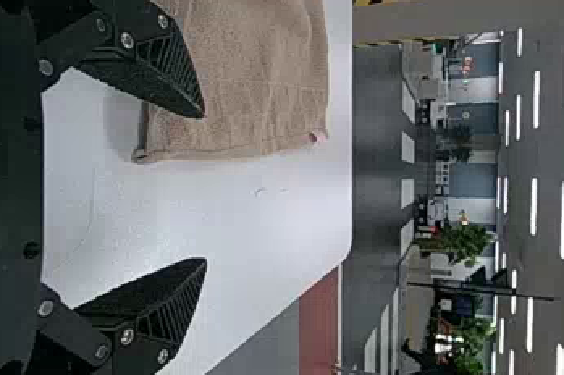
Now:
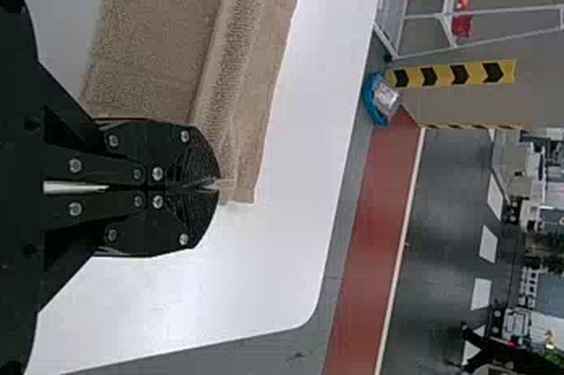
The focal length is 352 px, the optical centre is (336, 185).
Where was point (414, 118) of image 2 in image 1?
hidden
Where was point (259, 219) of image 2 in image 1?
[318, 186]
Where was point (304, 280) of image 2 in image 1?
[343, 221]
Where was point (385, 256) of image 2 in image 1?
hidden
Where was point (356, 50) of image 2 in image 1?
[345, 23]
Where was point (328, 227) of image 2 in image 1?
[349, 177]
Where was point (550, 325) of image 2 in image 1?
[462, 205]
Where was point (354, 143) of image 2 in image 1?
hidden
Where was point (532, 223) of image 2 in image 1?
[441, 121]
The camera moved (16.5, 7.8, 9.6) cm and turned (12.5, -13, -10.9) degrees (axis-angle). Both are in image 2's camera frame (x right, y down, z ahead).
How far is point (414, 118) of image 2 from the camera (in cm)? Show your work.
Same point in image 1: hidden, so can't triangulate
Depth by eye ≈ 286.7 cm
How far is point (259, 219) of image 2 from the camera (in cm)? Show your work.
Same point in image 1: (318, 186)
Lens distortion: small
With the camera's turn undone = (318, 186) rotated by (-12.5, 13, 10.9) degrees = (391, 269)
Shift in x = 391 - 259 = 132 px
Pixels from centre = 391 - 336 = 55 px
Depth = (focal length × move right - pixels from centre × move ahead) / shift = (352 × 16.5 - 55 × 9.6) / 132 = (5808 - 528) / 132 = 5280 / 132 = 40.0 cm
